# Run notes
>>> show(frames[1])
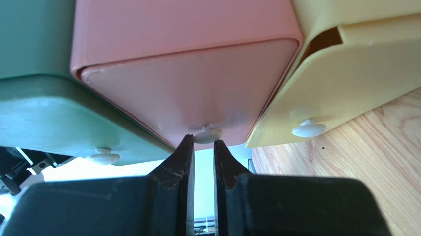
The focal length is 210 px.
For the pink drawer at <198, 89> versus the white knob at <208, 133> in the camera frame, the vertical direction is up.
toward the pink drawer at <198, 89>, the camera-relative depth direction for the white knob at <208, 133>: closer
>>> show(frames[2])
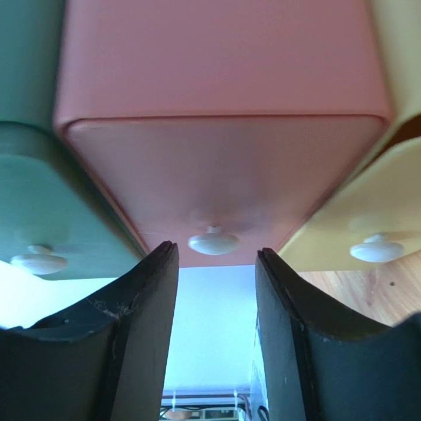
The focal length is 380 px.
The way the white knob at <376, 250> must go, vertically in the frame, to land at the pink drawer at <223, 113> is up.
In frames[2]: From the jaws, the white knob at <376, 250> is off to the right as seen in the photo.
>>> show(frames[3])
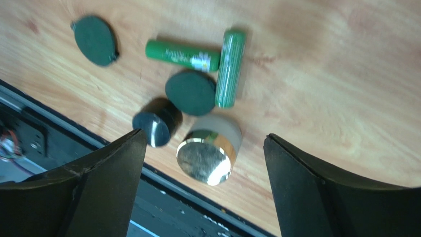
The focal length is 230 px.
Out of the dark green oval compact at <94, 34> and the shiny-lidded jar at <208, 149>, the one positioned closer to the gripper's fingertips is the shiny-lidded jar.
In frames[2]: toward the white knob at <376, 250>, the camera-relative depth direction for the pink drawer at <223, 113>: farther
